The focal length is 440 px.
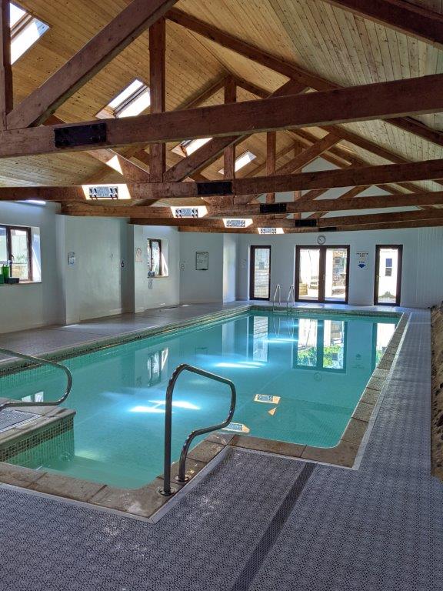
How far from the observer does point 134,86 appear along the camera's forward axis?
7.22m

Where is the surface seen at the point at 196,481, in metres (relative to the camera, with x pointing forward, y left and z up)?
(2.69, 0.15, -1.15)

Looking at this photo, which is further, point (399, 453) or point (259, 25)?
point (259, 25)

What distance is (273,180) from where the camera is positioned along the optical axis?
5.79 m

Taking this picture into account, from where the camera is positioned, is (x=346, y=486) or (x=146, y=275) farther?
(x=146, y=275)

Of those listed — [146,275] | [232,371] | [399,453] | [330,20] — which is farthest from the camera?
[146,275]

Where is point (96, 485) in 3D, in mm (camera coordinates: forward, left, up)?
(2656, 760, -1153)

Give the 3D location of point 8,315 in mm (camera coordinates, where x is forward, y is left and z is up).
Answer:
(8297, 4055, -373)

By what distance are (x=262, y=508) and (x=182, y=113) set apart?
278 cm

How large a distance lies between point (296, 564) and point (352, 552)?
288 mm

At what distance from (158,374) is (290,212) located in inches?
141

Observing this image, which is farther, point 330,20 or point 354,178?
point 354,178

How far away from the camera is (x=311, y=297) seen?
15203 mm

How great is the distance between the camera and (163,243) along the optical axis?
1341 centimetres

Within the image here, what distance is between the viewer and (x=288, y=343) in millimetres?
9258

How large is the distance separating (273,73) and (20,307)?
20.5 ft

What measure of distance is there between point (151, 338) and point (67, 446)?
5047 millimetres

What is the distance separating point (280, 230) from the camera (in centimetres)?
1194

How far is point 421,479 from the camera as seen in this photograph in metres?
2.78

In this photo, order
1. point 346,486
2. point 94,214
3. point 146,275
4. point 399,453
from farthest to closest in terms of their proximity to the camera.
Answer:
point 146,275, point 94,214, point 399,453, point 346,486

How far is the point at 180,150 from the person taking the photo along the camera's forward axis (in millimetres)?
9461

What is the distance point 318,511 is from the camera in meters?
2.37

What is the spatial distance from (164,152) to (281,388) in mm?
3682
